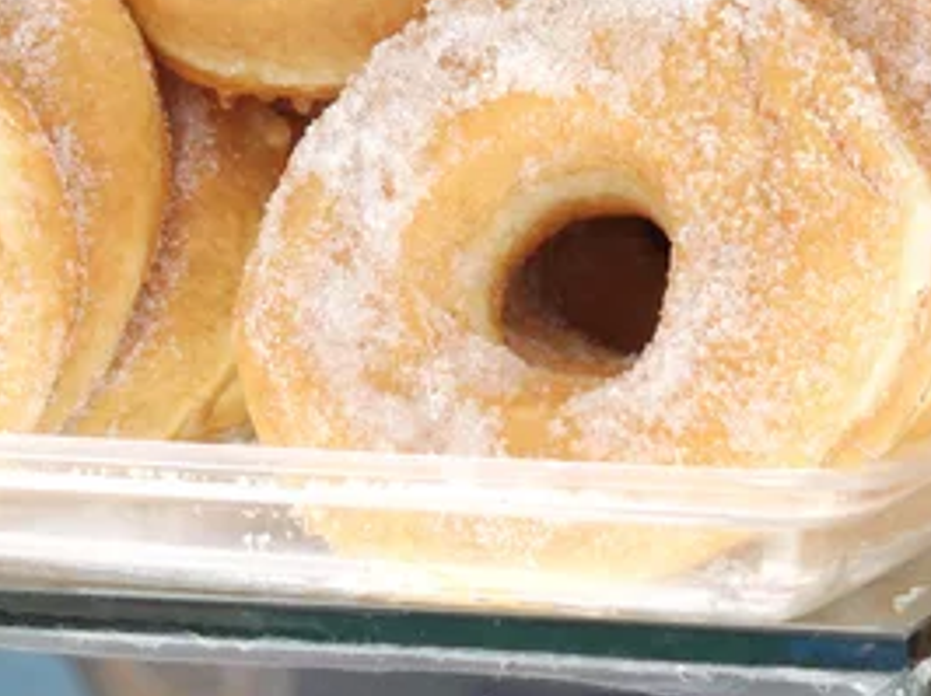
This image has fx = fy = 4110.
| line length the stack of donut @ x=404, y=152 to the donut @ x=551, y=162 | 2.2 centimeters |
